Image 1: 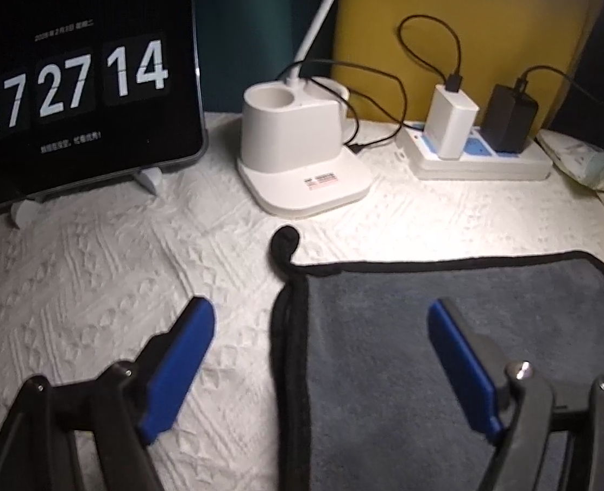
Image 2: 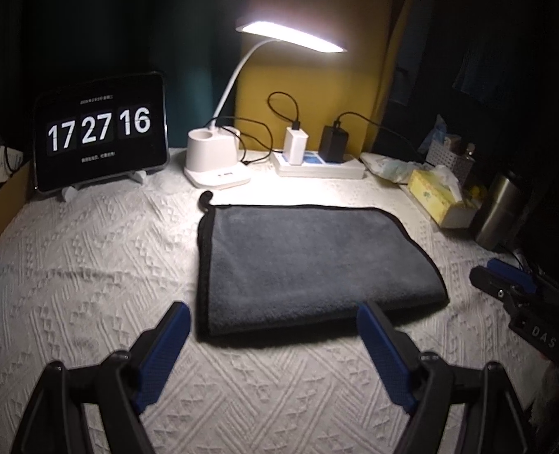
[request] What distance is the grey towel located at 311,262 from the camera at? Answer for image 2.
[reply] Around 0.291 meters.
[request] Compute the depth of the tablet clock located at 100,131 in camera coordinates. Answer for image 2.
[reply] Around 0.329 meters.
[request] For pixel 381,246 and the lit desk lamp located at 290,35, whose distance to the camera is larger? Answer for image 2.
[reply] Pixel 381,246.
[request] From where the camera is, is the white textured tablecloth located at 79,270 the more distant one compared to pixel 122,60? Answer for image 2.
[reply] No.
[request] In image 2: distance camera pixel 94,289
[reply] Around 0.211 meters.
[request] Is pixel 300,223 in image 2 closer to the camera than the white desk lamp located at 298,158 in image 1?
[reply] No.
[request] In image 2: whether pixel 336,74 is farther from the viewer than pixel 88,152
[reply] Yes.
